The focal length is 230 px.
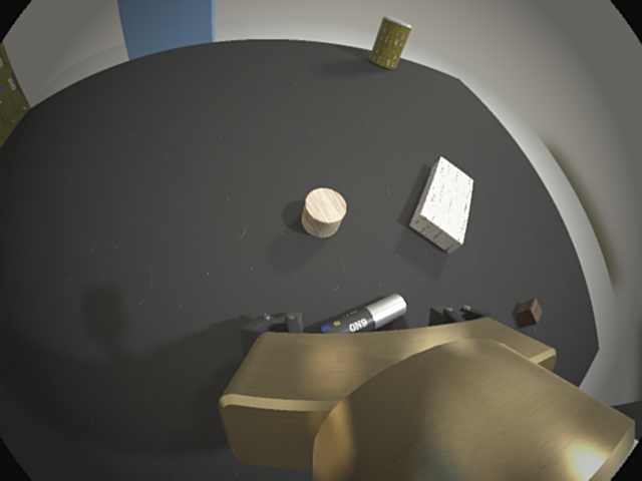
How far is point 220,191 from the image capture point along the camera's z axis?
197 mm

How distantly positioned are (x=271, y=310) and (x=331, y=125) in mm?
226

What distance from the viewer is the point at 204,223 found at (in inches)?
7.12

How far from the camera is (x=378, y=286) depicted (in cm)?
18.4

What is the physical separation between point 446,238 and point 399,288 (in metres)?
0.069

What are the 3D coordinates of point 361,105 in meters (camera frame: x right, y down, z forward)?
(0.061, -0.201, 0.305)

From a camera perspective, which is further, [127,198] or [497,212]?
[497,212]

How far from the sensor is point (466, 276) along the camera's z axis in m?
0.205

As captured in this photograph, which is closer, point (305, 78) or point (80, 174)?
point (80, 174)

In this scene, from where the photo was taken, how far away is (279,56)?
0.358 metres

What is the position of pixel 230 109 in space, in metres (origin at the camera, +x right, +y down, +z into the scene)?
(-0.117, -0.169, 0.254)

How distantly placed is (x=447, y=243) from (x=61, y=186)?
46.6 cm

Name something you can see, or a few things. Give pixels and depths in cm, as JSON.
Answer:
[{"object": "cube", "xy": [529, 313], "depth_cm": 17.9}, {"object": "battery", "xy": [367, 317], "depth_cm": 15.3}, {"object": "box", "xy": [444, 206], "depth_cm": 20.9}, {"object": "can", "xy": [389, 42], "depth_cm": 35.2}, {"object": "cylinder", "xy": [323, 212], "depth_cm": 17.6}]

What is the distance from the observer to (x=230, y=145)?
225 millimetres

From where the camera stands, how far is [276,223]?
0.633 ft

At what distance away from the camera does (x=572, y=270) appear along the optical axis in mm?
262

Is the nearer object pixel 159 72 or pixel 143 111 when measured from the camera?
pixel 143 111

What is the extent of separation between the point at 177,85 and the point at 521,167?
681 mm
